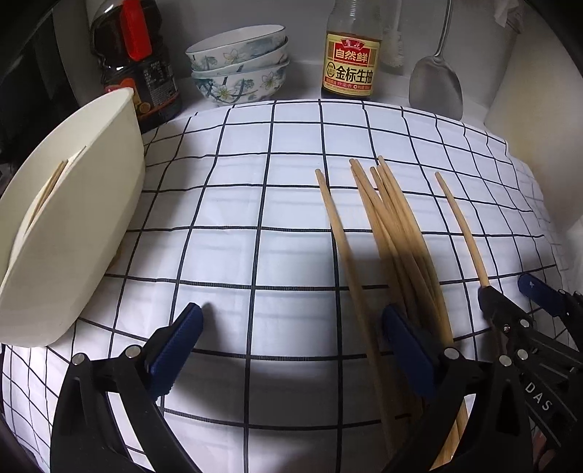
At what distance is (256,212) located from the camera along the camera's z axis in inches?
5.86

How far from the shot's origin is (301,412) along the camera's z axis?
0.088 metres

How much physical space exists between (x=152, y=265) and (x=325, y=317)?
0.114 m

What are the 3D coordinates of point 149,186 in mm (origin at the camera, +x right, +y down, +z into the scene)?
(-125, -51, 165)

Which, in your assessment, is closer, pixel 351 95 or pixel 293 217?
pixel 293 217

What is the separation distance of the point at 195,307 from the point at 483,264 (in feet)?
0.660

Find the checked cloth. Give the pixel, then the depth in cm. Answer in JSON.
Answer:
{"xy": [226, 255], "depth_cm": 13.2}

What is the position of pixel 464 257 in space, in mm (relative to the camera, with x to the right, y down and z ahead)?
(129, 11, 131)

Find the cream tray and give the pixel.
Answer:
(78, 218)

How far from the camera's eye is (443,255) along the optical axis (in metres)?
0.132

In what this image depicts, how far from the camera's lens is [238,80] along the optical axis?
177 millimetres

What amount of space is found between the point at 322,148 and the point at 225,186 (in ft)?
0.293

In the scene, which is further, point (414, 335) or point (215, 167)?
point (215, 167)

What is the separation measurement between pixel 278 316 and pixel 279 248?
0.135ft

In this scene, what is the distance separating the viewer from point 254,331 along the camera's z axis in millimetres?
110

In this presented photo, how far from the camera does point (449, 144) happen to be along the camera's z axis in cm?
19.0

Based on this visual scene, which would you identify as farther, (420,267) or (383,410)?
(420,267)

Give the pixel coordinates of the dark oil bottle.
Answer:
(137,60)

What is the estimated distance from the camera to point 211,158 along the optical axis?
0.584ft

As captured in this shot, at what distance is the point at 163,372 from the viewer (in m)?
0.063
